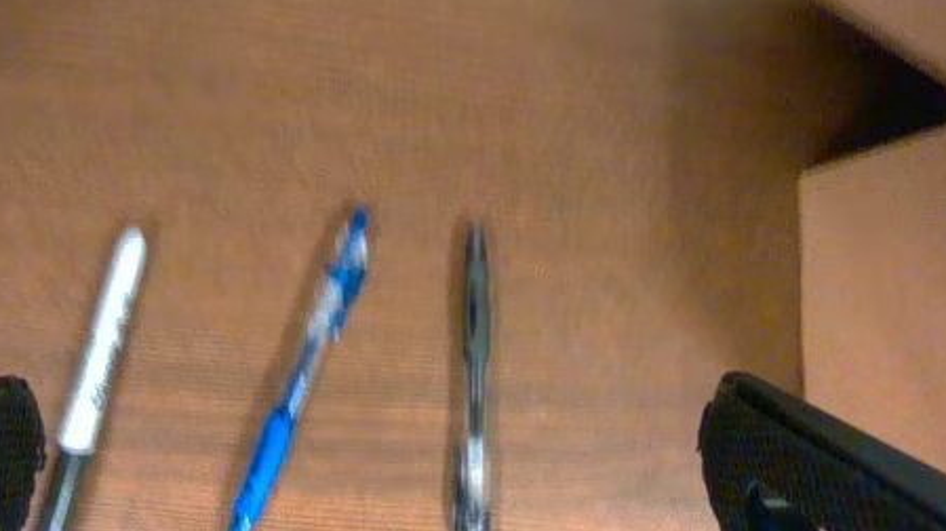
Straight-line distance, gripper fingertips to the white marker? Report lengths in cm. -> Around 21.1 cm
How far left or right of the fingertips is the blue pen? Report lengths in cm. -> 1.7 cm to the left
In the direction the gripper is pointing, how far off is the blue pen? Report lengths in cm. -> Around 16.3 cm
